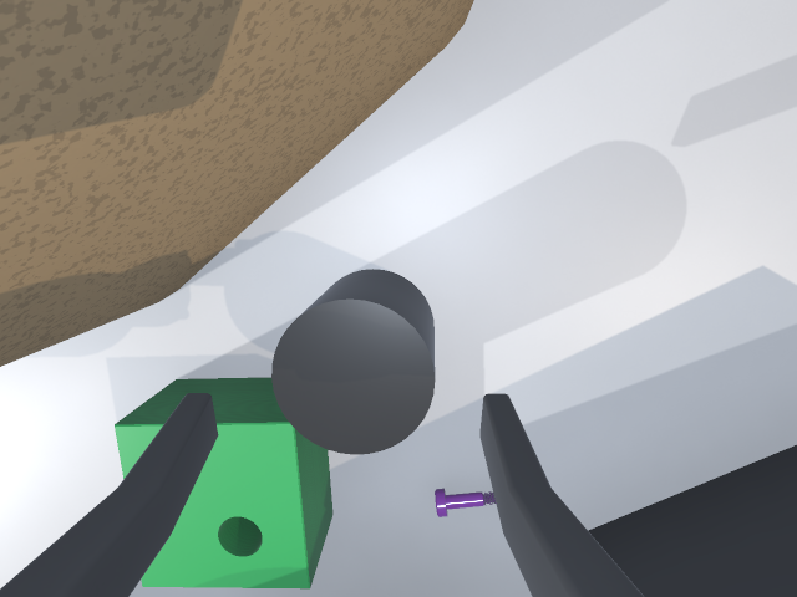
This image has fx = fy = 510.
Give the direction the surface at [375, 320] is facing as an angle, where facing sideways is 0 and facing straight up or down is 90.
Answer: roughly 90°
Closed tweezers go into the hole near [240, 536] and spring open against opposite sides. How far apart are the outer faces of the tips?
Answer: roughly 0.016 m
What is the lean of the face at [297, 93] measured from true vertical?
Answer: roughly 0°
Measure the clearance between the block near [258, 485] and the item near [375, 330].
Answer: roughly 0.007 m
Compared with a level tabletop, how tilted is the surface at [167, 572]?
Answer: roughly 0°
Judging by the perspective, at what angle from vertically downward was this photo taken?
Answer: roughly 13°
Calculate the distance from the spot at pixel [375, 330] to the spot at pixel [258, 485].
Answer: roughly 0.077 m
